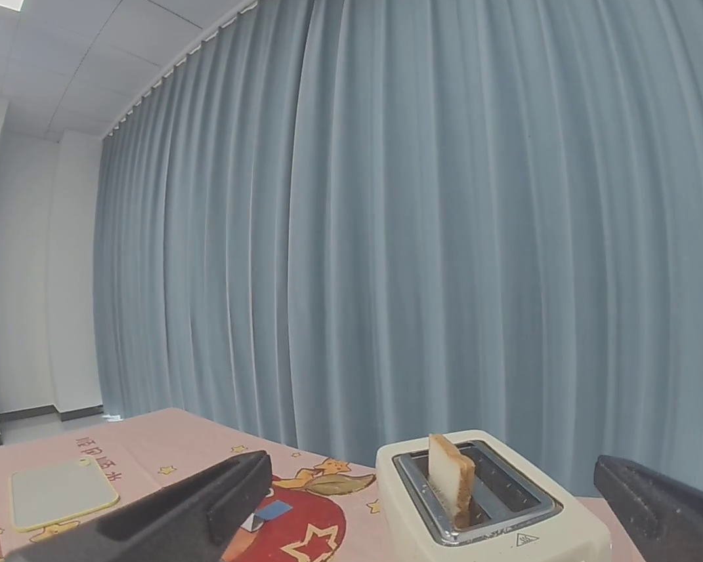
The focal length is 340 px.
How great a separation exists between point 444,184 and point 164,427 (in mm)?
1067

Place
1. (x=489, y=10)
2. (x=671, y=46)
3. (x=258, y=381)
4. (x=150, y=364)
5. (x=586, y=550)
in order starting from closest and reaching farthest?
1. (x=586, y=550)
2. (x=671, y=46)
3. (x=489, y=10)
4. (x=258, y=381)
5. (x=150, y=364)

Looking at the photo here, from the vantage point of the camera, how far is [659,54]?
61.7cm

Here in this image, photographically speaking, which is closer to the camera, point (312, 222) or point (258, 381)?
point (312, 222)

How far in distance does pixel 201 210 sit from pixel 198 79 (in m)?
0.992

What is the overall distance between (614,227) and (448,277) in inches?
19.91

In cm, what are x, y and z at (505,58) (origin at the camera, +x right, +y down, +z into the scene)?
(46.9, -74.8, 92.8)

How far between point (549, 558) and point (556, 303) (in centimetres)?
83.2

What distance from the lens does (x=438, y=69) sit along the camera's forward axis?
3.431ft

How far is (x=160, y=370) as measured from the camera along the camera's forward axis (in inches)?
86.72

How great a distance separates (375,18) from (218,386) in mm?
1906

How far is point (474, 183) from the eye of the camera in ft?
3.231

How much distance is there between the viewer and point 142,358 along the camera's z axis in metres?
2.408

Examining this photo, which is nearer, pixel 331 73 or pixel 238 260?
pixel 331 73

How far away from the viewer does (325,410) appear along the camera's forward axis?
131.5 cm

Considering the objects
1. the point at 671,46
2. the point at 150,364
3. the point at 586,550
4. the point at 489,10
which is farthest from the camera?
the point at 150,364

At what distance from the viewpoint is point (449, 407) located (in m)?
0.989

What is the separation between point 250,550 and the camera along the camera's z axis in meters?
0.373

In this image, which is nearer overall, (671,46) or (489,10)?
(671,46)

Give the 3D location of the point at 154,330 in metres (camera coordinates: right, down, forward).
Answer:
(-1.356, 0.323, 2.242)

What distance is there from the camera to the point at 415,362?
108.5 cm

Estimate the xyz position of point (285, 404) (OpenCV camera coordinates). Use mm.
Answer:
(-286, 510, 1394)

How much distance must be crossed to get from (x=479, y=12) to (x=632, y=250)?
953 millimetres
